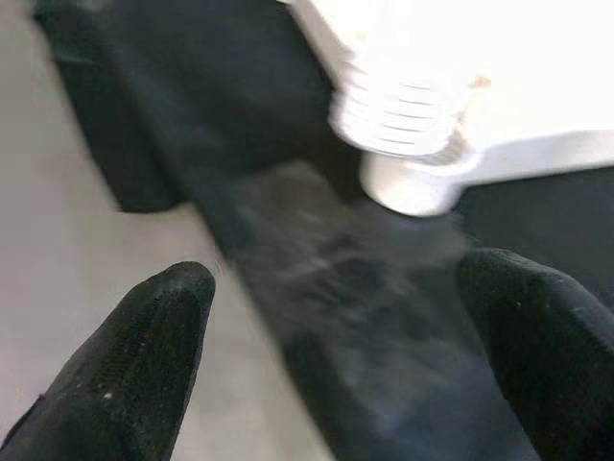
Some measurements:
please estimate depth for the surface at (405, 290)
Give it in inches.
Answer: 7.8 in from the camera.
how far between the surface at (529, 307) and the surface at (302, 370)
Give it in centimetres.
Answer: roughly 12.7 cm
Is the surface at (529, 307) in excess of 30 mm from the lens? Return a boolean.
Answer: true
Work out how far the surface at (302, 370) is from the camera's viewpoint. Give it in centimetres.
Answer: It's 18.0 cm away.
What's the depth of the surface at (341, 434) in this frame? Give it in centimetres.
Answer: Estimated at 16.7 cm.
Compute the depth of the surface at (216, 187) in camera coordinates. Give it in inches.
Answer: The camera is 9.1 in from the surface at (216, 187).
